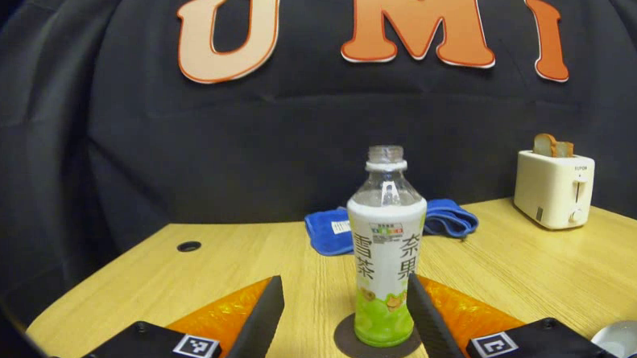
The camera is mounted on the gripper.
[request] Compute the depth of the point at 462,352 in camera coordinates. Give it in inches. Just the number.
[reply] 2.4
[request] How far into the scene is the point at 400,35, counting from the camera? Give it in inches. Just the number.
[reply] 18.7
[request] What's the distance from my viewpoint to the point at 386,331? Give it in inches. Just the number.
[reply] 7.5
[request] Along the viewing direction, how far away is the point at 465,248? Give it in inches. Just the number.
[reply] 15.2
